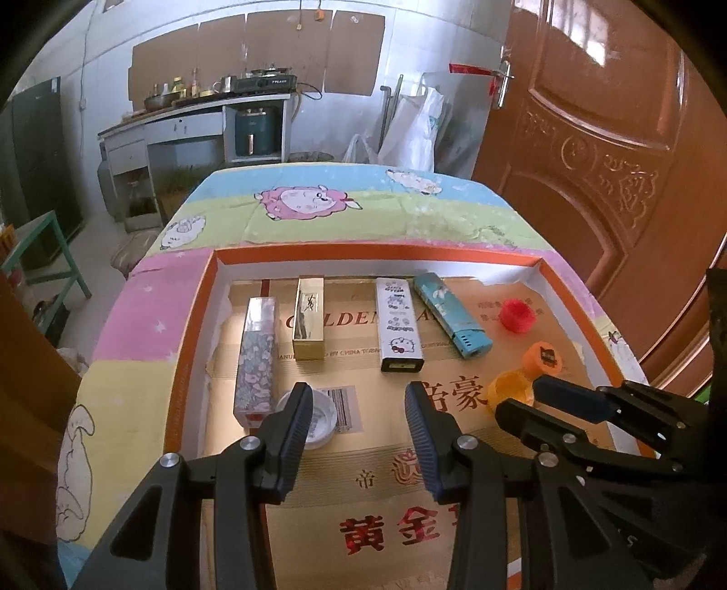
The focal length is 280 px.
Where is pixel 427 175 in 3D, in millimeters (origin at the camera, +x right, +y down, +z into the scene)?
(125, -267, 468)

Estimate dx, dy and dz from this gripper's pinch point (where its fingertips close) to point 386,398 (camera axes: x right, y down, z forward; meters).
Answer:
(0.014, 0.011, 0.021)

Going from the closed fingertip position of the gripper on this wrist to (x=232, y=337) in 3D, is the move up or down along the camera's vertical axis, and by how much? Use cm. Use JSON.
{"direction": "up", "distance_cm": 2.1}

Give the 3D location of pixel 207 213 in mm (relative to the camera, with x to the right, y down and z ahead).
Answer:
(-187, -126, 287)

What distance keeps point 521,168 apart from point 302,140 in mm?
1461

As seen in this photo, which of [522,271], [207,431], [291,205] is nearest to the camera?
[207,431]

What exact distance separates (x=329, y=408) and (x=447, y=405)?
6.8 cm

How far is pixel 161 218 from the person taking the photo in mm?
1350

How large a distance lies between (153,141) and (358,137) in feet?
3.773

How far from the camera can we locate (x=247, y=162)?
1.311 meters

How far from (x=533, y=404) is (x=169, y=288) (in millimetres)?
294

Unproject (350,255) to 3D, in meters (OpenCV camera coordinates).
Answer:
(-0.008, -0.046, 0.207)

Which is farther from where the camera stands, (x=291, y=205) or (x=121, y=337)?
(x=291, y=205)

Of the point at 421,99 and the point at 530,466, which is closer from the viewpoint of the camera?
the point at 530,466

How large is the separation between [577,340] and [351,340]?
201 mm

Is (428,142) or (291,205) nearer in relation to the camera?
(291,205)

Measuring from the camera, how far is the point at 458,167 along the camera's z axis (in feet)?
4.190

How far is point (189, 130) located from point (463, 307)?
1603 millimetres

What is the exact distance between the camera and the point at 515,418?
0.125 m

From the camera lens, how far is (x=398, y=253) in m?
0.213

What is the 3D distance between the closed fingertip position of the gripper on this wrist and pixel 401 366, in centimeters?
3.9

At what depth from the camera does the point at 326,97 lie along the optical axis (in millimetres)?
1384

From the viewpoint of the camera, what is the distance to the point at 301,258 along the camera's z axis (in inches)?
7.90

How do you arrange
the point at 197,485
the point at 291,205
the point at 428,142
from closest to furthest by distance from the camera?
1. the point at 197,485
2. the point at 291,205
3. the point at 428,142

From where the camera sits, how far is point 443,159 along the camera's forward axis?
52.52 inches

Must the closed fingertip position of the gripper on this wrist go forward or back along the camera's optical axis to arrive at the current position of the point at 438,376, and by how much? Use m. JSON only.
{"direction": "forward", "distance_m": 0.034}

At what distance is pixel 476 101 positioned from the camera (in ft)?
3.492
